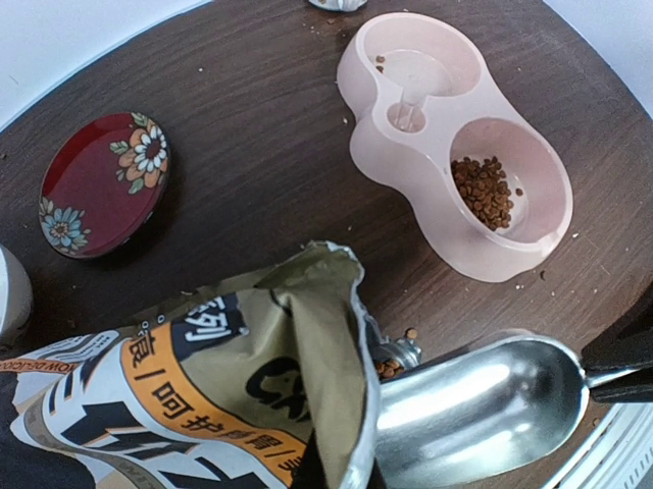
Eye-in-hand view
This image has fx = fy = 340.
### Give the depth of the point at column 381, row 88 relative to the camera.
Roughly 274 millimetres.

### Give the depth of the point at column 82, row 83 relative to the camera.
Roughly 323 millimetres.

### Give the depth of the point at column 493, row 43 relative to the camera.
Roughly 378 millimetres.

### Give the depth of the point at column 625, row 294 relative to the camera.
Roughly 297 millimetres.

